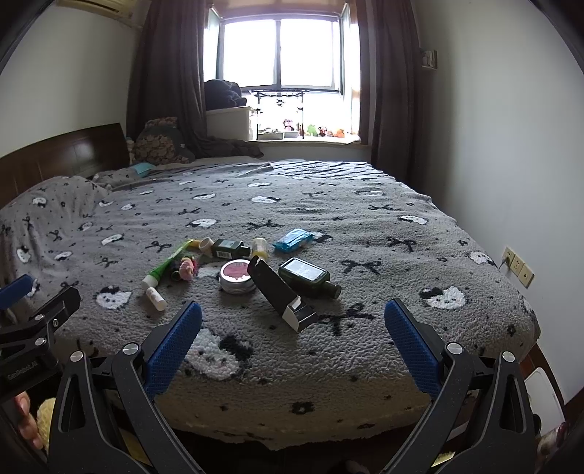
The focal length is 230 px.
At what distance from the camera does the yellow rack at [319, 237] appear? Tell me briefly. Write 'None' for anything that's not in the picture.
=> None
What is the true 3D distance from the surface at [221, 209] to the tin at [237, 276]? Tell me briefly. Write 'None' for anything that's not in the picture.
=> 38.2 centimetres
